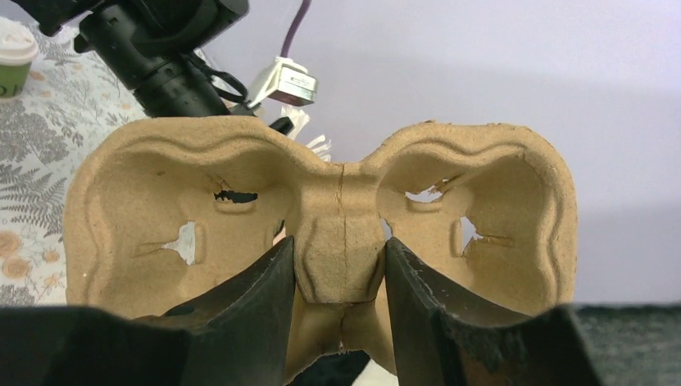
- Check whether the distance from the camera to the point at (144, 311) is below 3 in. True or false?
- False
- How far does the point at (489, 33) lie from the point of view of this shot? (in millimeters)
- It's 664 mm away.
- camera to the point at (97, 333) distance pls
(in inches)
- It's about 1.3 in away.
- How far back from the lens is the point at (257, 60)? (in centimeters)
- That's 94.4 cm.
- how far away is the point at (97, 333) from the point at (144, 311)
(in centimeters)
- I'd say 14.0 cm.
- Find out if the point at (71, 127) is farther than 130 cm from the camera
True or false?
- False
